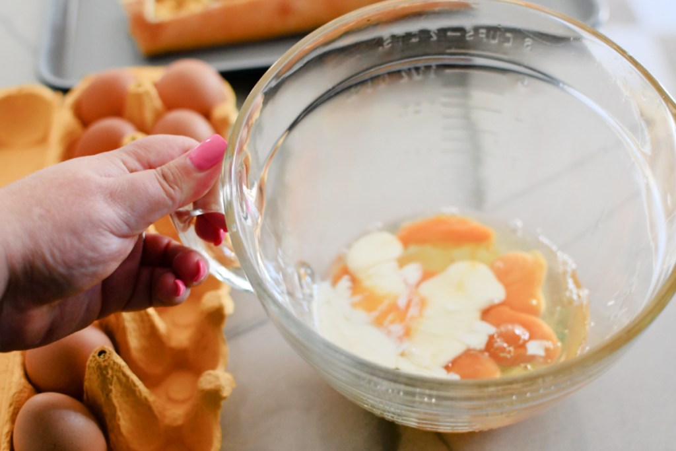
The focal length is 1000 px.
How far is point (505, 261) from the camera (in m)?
0.612
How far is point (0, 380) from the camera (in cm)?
55.1
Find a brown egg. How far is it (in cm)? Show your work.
Position in the image: (64, 362)
Edge pixels: (33, 384), (104, 333)
Size in pixels = sqrt((104 - 33)^2 + (384 - 333)^2) = 87 px
Physical size: about 4.7 cm
Distance = focal length * physical size / size in pixels = 1000 * 4.7 / 87 = 54.0 cm
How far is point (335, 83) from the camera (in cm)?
59.1
